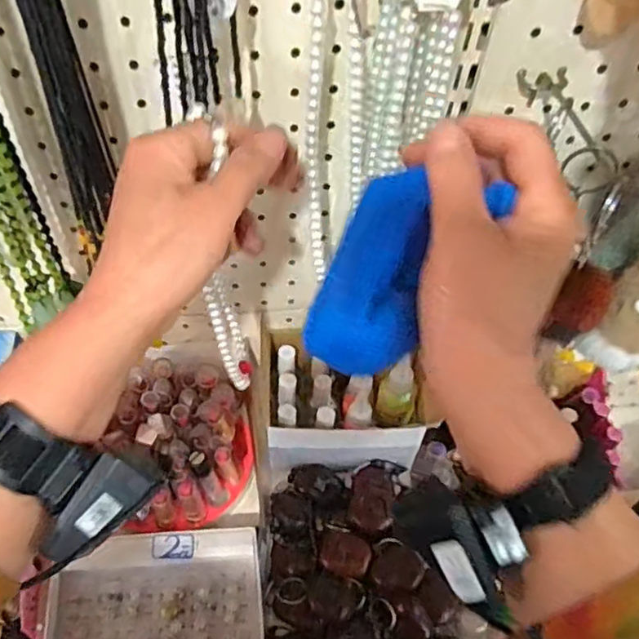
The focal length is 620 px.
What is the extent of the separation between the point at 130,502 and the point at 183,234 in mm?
132

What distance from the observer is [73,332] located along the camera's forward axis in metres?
0.283

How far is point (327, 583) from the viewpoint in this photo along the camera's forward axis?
1.685 ft

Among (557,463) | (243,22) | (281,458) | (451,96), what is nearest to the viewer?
(557,463)

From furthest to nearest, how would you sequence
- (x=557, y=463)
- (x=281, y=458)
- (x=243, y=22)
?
1. (x=281, y=458)
2. (x=243, y=22)
3. (x=557, y=463)

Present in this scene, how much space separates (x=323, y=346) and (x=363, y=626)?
0.971 feet

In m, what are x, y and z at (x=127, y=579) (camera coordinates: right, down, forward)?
(-0.168, 0.228, 0.493)

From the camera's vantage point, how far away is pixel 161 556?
502 mm

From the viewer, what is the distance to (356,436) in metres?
0.556

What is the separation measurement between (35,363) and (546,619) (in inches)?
10.93

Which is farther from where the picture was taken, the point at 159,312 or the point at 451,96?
the point at 451,96

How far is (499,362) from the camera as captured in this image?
29.3 centimetres

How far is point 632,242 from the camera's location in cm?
46.1

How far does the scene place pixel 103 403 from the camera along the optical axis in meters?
0.303

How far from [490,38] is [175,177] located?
0.767 ft

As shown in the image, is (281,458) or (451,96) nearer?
(451,96)

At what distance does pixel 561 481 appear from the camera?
29.6 cm

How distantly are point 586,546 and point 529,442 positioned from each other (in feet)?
0.198

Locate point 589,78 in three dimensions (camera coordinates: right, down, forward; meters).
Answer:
(0.165, -0.143, 0.459)

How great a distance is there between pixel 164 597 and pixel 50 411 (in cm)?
28.8

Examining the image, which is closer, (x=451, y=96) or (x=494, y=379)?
(x=494, y=379)

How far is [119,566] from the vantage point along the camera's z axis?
493 millimetres

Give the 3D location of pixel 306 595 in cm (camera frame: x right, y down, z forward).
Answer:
(-1.2, 23.9, 50.4)
